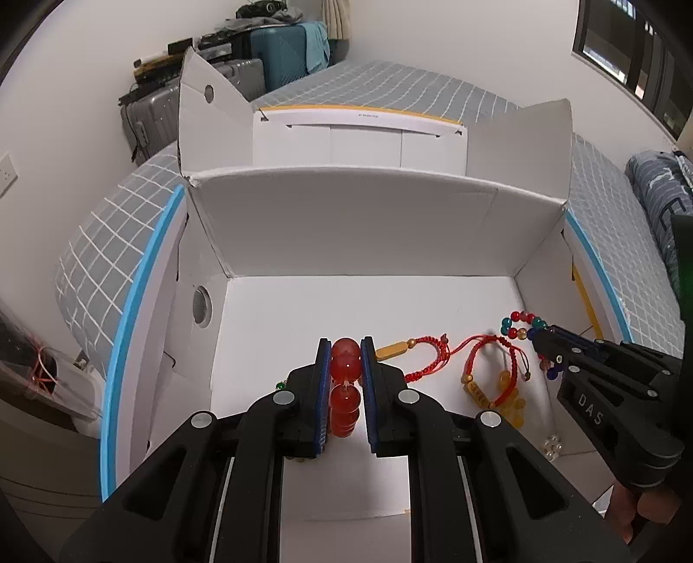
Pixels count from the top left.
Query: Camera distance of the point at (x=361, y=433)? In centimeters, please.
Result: 18.2 cm
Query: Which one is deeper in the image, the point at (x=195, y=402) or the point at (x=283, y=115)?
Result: the point at (x=283, y=115)
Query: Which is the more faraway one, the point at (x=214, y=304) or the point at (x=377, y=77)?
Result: the point at (x=377, y=77)
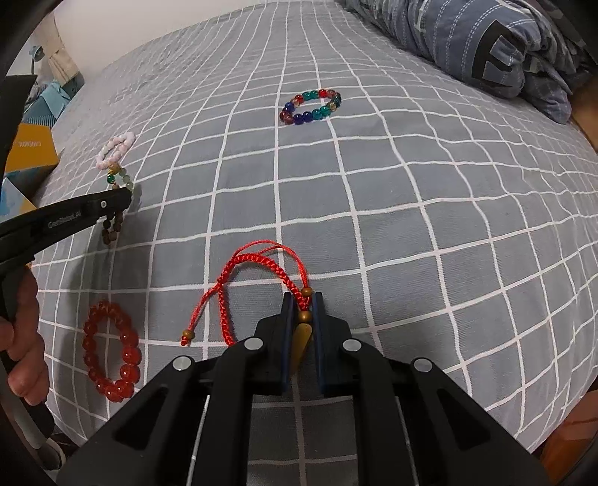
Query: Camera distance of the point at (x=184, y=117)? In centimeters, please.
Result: 22.8 cm
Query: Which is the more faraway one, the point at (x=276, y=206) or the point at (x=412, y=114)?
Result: the point at (x=412, y=114)
